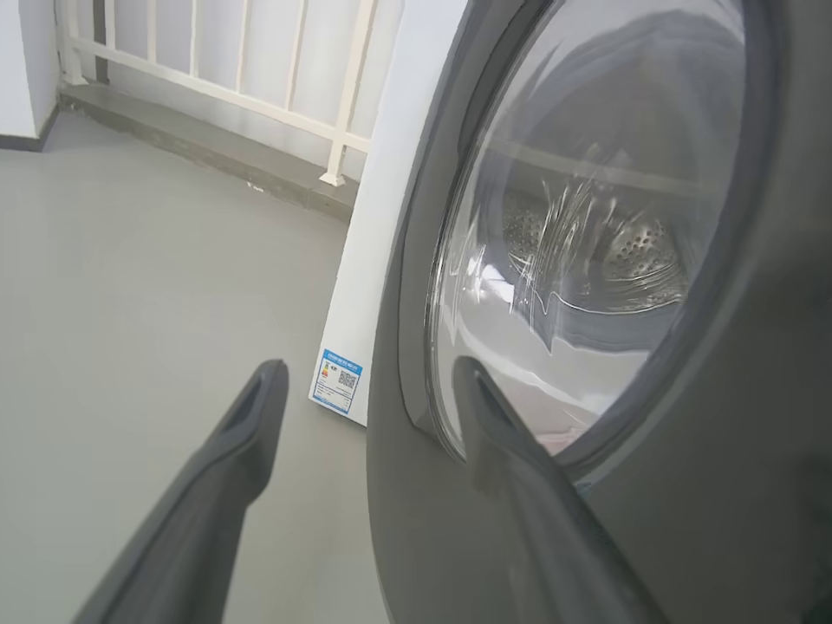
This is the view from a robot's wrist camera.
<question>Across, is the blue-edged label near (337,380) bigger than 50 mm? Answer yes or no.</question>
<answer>Yes</answer>
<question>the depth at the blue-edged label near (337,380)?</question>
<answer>About 69.1 cm</answer>
